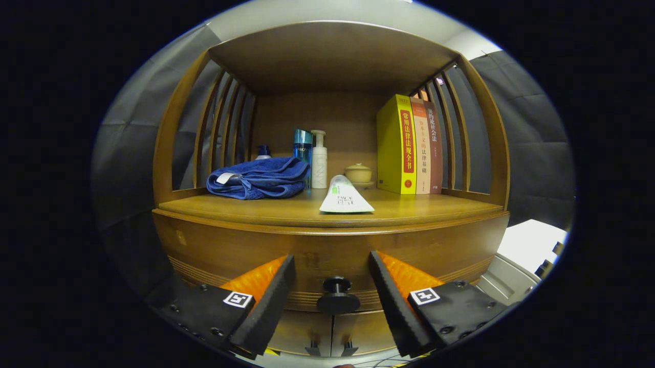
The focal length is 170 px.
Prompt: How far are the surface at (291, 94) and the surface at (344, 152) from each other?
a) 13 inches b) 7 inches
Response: a

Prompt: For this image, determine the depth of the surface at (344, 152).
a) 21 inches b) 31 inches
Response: a

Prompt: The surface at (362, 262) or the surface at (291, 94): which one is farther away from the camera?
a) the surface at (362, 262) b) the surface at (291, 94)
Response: b

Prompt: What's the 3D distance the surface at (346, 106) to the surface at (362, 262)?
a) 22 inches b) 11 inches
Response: a

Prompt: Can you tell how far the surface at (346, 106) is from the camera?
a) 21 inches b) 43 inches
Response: a

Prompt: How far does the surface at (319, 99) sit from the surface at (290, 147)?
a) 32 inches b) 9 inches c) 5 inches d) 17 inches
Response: b

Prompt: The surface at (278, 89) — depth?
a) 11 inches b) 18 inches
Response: b

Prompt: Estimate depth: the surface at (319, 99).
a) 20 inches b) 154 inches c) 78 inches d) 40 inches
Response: a

